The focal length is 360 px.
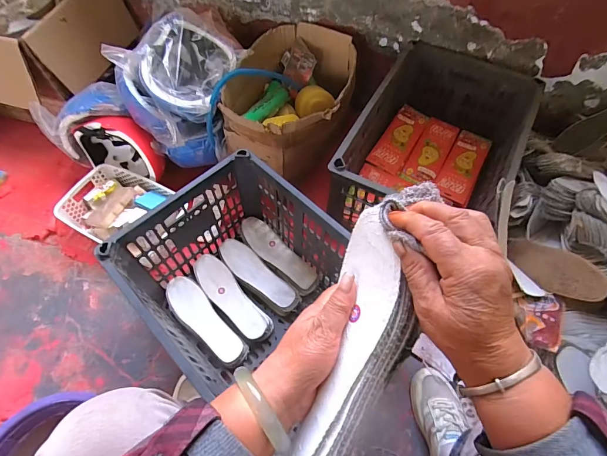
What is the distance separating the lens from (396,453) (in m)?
0.703

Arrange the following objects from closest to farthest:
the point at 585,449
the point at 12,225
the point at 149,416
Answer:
the point at 585,449, the point at 149,416, the point at 12,225

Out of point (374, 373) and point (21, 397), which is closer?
point (374, 373)

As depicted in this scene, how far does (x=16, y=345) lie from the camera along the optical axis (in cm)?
81.4

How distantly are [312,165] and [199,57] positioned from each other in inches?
16.23

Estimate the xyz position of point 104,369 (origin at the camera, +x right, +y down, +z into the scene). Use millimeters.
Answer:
(-438, 313, 783)

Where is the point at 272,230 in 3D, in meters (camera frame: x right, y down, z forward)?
(-0.078, 0.007, 0.885)

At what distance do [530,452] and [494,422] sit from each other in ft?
0.078

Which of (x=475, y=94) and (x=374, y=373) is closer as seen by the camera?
(x=374, y=373)

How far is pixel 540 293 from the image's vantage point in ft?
2.167

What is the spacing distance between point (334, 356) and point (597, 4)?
3.198 ft

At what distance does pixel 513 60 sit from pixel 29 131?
1.420 metres

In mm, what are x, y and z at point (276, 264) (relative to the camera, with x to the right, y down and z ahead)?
(-65, 87, 851)

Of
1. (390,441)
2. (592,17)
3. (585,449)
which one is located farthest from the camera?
(592,17)

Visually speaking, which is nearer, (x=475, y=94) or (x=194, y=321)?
(x=194, y=321)

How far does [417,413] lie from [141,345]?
617mm

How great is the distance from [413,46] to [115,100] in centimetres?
79.8

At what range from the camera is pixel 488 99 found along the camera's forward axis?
3.203 ft

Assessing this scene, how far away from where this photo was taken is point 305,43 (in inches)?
39.21

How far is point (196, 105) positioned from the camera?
2.604 ft

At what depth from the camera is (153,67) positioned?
804mm

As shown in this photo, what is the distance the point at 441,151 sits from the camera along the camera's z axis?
1008 millimetres

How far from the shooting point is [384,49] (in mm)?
988
